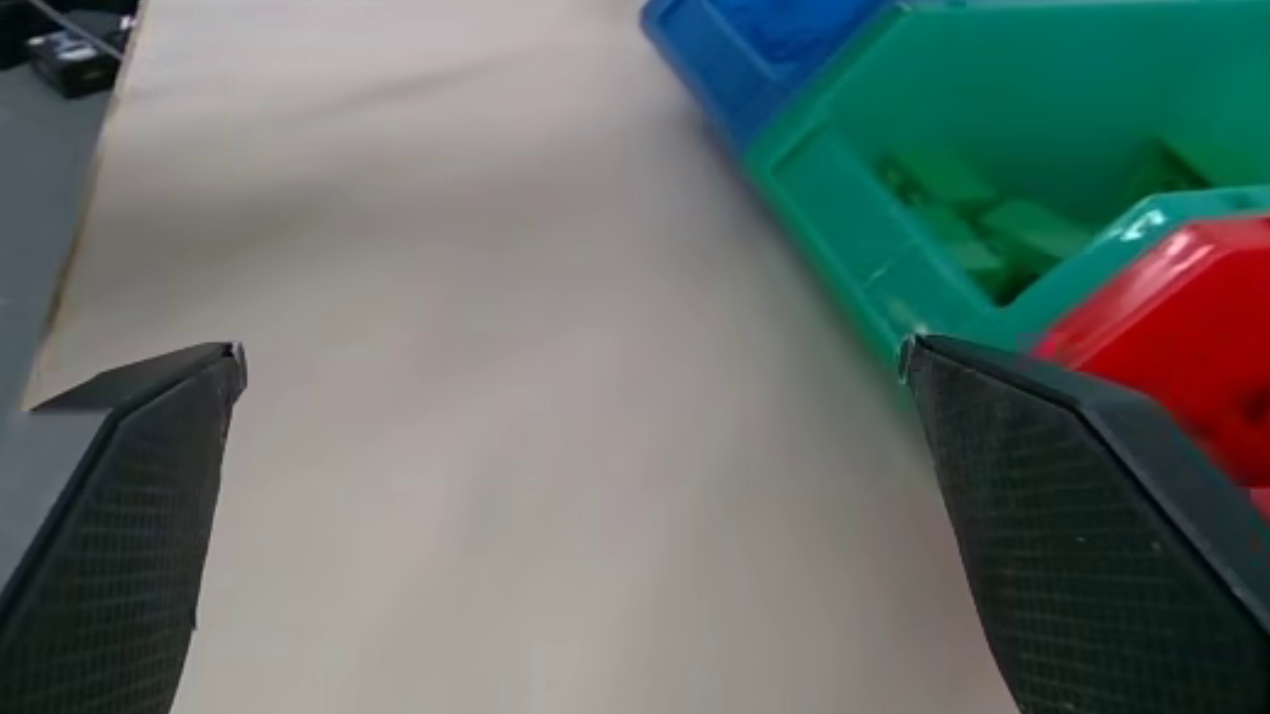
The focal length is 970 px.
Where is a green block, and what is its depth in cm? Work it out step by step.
Pixel: (928, 177)
Opposite edges: (883, 167), (991, 187)
Apparent size = √((991 - 883)² + (187 - 167)²) = 110 px
Physical size ≈ 3.1 cm
Distance = focal length × physical size / apparent size = 970 × 3.1 / 110 = 27.3 cm
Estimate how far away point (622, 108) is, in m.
0.389
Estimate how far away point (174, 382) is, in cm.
8.4
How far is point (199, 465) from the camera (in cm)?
8.7
